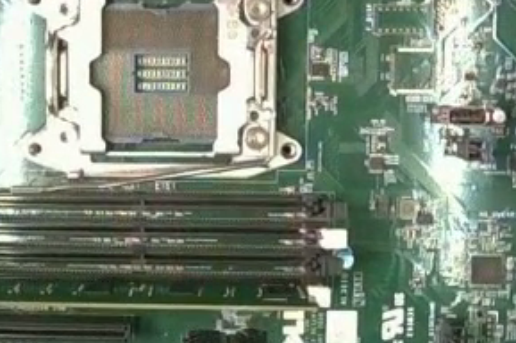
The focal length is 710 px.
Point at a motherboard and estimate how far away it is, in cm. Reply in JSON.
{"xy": [90, 102], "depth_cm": 25.9}
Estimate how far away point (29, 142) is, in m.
0.265
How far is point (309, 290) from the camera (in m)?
0.245
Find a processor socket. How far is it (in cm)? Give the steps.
Pixel: (161, 70)
Endpoints: (46, 74), (274, 72)
Apparent size = √((274 − 46)² + (74 − 72)²) = 228 px
Physical size ≈ 8.4 cm
Distance from the camera = focal length × physical size ÷ apparent size = 710 × 8.4 ÷ 228 = 26.2 cm
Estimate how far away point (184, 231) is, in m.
0.263
